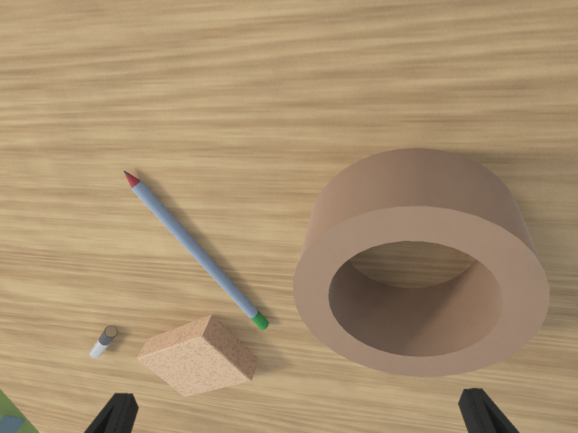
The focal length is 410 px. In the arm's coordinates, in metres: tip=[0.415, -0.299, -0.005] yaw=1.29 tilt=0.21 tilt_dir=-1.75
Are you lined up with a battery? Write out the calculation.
Battery: pixel (103, 341)
Going straight down, the gripper lands at: (328, 242)
Error right in the image ≈ -0.184 m
Error up in the image ≈ -0.166 m
Image right, in the arm's axes = (cos(yaw), sin(yaw)) = (cos(1.29), sin(1.29)) = (0.277, 0.961)
Image up, in the arm's axes = (-sin(yaw), cos(yaw)) = (-0.961, 0.277)
Move = error right · image right + error up · image up = -0.184 · (0.277, 0.961) + (-0.166) · (-0.961, 0.277) = (0.109, -0.223) m
Goal = tip + move = (0.415, -0.299) + (0.109, -0.223) = (0.524, -0.522) m
Distance to move = √(0.109² + (-0.223)²) = 0.248 m
Lined up (within 0.02 m)? 0.248 ≥ 0.02, so no
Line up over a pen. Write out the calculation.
Pen: pixel (195, 249)
Going straight down, the gripper lands at: (328, 242)
Error right in the image ≈ -0.087 m
Error up in the image ≈ -0.053 m
Image right, in the arm's axes = (cos(yaw), sin(yaw)) = (cos(1.29), sin(1.29)) = (0.277, 0.961)
Image up, in the arm's axes = (-sin(yaw), cos(yaw)) = (-0.961, 0.277)
Move = error right · image right + error up · image up = -0.087 · (0.277, 0.961) + (-0.053) · (-0.961, 0.277) = (0.027, -0.098) m
Goal = tip + move = (0.415, -0.299) + (0.027, -0.098) = (0.442, -0.397) m
Distance to move = √(0.027² + (-0.098)²) = 0.102 m
Lined up before the move (within 0.02 m)? 0.102 ≥ 0.02, so no
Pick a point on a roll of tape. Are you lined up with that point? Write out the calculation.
Roll of tape: pixel (430, 315)
Going straight down, the gripper lands at: (328, 242)
Error right in the image ≈ 0.056 m
Error up in the image ≈ -0.066 m
Image right, in the arm's axes = (cos(yaw), sin(yaw)) = (cos(1.29), sin(1.29)) = (0.277, 0.961)
Image up, in the arm's axes = (-sin(yaw), cos(yaw)) = (-0.961, 0.277)
Move = error right · image right + error up · image up = 0.056 · (0.277, 0.961) + (-0.066) · (-0.961, 0.277) = (0.079, 0.036) m
Goal = tip + move = (0.415, -0.299) + (0.079, 0.036) = (0.494, -0.263) m
Distance to move = √(0.079² + 0.036²) = 0.087 m
Lined up (within 0.02 m)? 0.087 ≥ 0.02, so no
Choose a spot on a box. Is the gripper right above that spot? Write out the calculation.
Box: pixel (199, 357)
Going straight down, the gripper lands at: (328, 242)
Error right in the image ≈ -0.095 m
Error up in the image ≈ -0.148 m
Image right, in the arm's axes = (cos(yaw), sin(yaw)) = (cos(1.29), sin(1.29)) = (0.277, 0.961)
Image up, in the arm's axes = (-sin(yaw), cos(yaw)) = (-0.961, 0.277)
Move = error right · image right + error up · image up = -0.095 · (0.277, 0.961) + (-0.148) · (-0.961, 0.277) = (0.116, -0.132) m
Goal = tip + move = (0.415, -0.299) + (0.116, -0.132) = (0.531, -0.431) m
Distance to move = √(0.116² + (-0.132)²) = 0.176 m
Lined up (within 0.02 m)? 0.176 ≥ 0.02, so no
